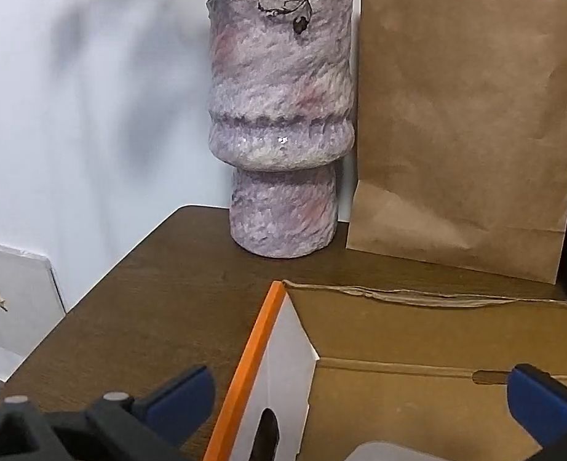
Roughly how far is the spot at pixel (531, 413) from the spot at pixel (190, 223) in the actual scene in centimeters? Just the number. 44.5
Find the depth of the spot at pixel (138, 96). Use centimeters. Just the number. 54.8
In this photo, does the spot at pixel (342, 272) lie less than 100 cm from the point the shot was taken from? Yep
Between the spot at pixel (75, 405) and the spot at pixel (190, 223), which is further from where the shot was taken? spot at pixel (190, 223)
How far does the spot at pixel (342, 272) sit from the spot at pixel (138, 96) in centimeters? Just the number. 34.5
Estimate how far from the lens the spot at pixel (409, 274) is. Use centimeters. Just the number. 40.8
What depth would a depth sensor at the camera report for the spot at pixel (531, 413) in centimeters? Just the number. 10.7
Range to the spot at pixel (228, 181) in centimeters? Just the number. 55.7
